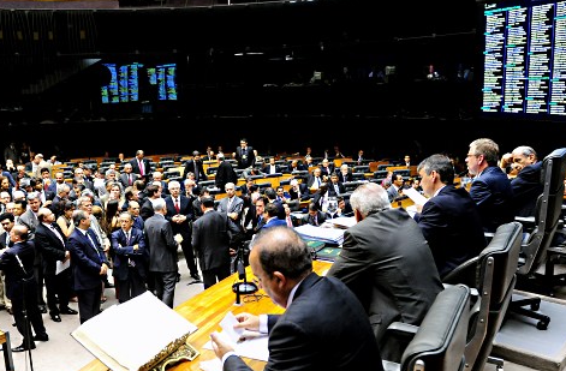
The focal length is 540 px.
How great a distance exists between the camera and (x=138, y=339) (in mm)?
2066

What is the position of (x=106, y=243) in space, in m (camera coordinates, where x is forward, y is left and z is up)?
(6.90, 2.29, -0.75)

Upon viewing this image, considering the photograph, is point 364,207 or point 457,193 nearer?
point 364,207

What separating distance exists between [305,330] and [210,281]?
4.70 meters

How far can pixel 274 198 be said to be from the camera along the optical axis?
7.86m

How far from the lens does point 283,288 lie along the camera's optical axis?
1.97 m

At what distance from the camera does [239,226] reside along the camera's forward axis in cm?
692

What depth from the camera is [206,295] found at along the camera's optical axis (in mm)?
2986

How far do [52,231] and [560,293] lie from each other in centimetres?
527

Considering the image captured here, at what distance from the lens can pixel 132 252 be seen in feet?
18.9

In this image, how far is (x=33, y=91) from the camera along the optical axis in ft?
57.1

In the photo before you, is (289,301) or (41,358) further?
(41,358)

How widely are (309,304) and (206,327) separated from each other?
89cm

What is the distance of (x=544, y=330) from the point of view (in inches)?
160

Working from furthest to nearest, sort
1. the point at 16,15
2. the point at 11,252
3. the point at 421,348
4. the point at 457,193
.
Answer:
the point at 16,15 → the point at 11,252 → the point at 457,193 → the point at 421,348

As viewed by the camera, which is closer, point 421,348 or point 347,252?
point 421,348

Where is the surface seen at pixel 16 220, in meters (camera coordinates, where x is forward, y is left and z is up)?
(6.63, 3.32, -0.44)

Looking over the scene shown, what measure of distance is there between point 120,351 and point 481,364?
1.78 meters

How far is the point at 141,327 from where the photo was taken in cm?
213

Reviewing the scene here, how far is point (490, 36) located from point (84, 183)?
7.77 meters

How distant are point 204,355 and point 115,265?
398 cm

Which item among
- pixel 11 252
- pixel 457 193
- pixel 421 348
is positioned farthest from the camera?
pixel 11 252

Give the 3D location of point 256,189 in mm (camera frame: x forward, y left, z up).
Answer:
(8797, 433, -63)
